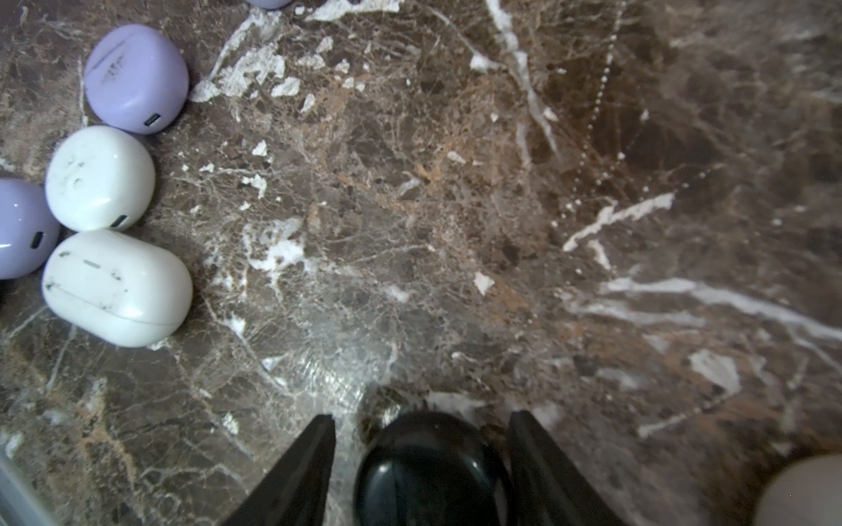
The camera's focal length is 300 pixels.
(1) If I wanted my jaws lined up with the lilac case seen at (136,70), how far would I slide sideways? Answer in inches. A rough figure will do.
Solution: 5 left
(2) How far is it, along the gripper's heading, from the fingertips to the lilac case seen at (136,70)? Answer in inches. A rough figure will do.
Solution: 4
(3) what's the in-plane offset to the white case seen at (118,286) from the tool tip's line
Answer in inches. A rough figure will do.
Solution: 5 left, 1 up
(4) In the robot's wrist image, does the tool tip move up or down to aim at the lilac case seen at (136,70)?
Solution: up
